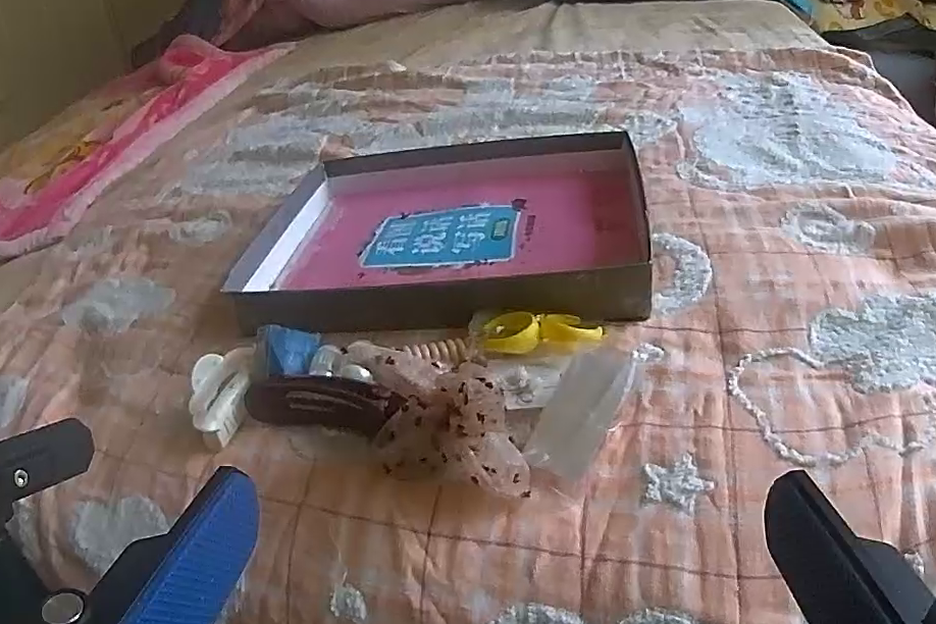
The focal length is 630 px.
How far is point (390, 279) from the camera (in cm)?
46.6
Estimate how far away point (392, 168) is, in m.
0.591
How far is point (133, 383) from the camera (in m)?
0.409
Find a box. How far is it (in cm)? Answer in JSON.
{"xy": [412, 239], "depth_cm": 50.5}
